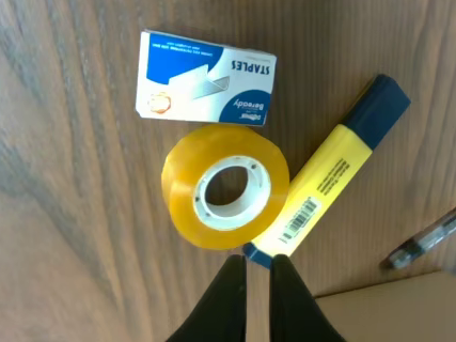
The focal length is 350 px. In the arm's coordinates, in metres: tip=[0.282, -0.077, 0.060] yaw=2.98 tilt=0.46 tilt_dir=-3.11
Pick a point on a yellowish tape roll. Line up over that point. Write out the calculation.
Yellowish tape roll: pixel (221, 148)
Spot straight below the gripper: (195, 189)
Offset right in the picture ≈ 0.012 m
Offset up in the picture ≈ 0.016 m
Picture right, in the arm's axes = (cos(yaw), sin(yaw)) = (cos(2.98), sin(2.98)) = (-0.987, 0.161)
Picture up, in the arm's axes = (-sin(yaw), cos(yaw)) = (-0.161, -0.987)
Move = offset right × picture right + offset up × picture up = 0.012 × (-0.987, 0.161) + 0.016 × (-0.161, -0.987) = (-0.014, -0.014) m
Goal = tip + move = (0.282, -0.077) + (-0.014, -0.014) = (0.268, -0.091) m
Distance to move = √((-0.014)² + (-0.014)²) = 0.01980 m
Lined up before moving (within 0.02 m)? 0.01980 < 0.02, so yes
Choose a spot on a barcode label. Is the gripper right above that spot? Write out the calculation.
Barcode label: pixel (311, 204)
Spot straight below the gripper: (195, 189)
Offset right in the picture ≈ 0.059 m
Offset up in the picture ≈ -0.022 m
Picture right, in the arm's axes = (cos(yaw), sin(yaw)) = (cos(2.98), sin(2.98)) = (-0.987, 0.161)
Picture up, in the arm's axes = (-sin(yaw), cos(yaw)) = (-0.161, -0.987)
Move = offset right × picture right + offset up × picture up = 0.059 × (-0.987, 0.161) + (-0.022) × (-0.161, -0.987) = (-0.055, 0.031) m
Goal = tip + move = (0.282, -0.077) + (-0.055, 0.031) = (0.227, -0.046) m
Distance to move = √((-0.055)² + 0.031²) = 0.063 m
Lined up (within 0.02 m)? 0.063 ≥ 0.02, so no
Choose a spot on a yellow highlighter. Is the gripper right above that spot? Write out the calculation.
Yellow highlighter: pixel (332, 166)
Spot straight below the gripper: (195, 189)
Offset right in the picture ≈ 0.070 m
Offset up in the picture ≈ -0.003 m
Picture right, in the arm's axes = (cos(yaw), sin(yaw)) = (cos(2.98), sin(2.98)) = (-0.987, 0.161)
Picture up, in the arm's axes = (-sin(yaw), cos(yaw)) = (-0.161, -0.987)
Move = offset right × picture right + offset up × picture up = 0.070 × (-0.987, 0.161) + (-0.003) × (-0.161, -0.987) = (-0.069, 0.014) m
Goal = tip + move = (0.282, -0.077) + (-0.069, 0.014) = (0.213, -0.063) m
Distance to move = √((-0.069)² + 0.014²) = 0.070 m
Lined up (within 0.02 m)? 0.070 ≥ 0.02, so no
